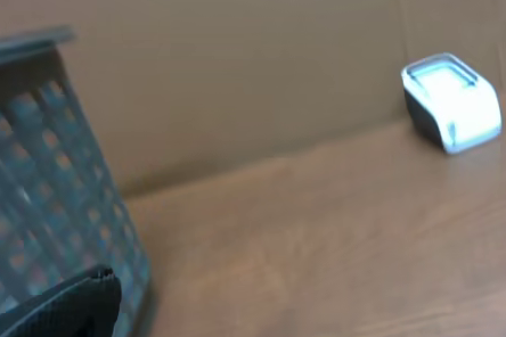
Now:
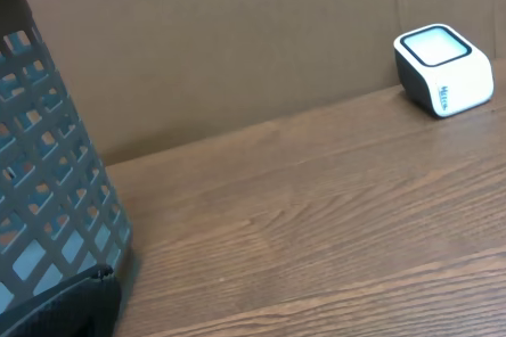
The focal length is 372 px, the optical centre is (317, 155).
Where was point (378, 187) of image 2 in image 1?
[392, 224]
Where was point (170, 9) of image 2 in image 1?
[187, 52]
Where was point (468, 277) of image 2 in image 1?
[485, 319]
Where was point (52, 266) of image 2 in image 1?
hidden
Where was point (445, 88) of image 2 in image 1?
[453, 124]
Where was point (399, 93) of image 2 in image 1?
[408, 127]
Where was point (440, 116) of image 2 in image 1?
[450, 153]
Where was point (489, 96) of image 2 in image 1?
[497, 131]
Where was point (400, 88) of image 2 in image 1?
[409, 121]
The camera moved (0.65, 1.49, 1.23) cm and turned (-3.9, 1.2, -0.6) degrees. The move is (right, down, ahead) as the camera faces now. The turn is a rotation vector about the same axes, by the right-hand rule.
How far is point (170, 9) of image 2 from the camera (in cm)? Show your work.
Same point in image 1: (187, 52)
Lens distortion: small
With the camera's turn undone = (187, 52) rotated by (3.9, -1.2, 0.6) degrees = (176, 22)
Parallax in y = 22 - 9 = 13 px
Pixels from centre = 22 - 155 = -133 px
Depth = (focal length * move down - pixels from centre * move ahead) / parallax = (372 * 1.49 - (-133) * 1.23) / 13 = (554.28 - (-163.59)) / 13 = 717.87 / 13 = 55.2 cm
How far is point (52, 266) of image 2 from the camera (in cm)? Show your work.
Same point in image 1: hidden, so can't triangulate
Depth ~ 25.5 cm
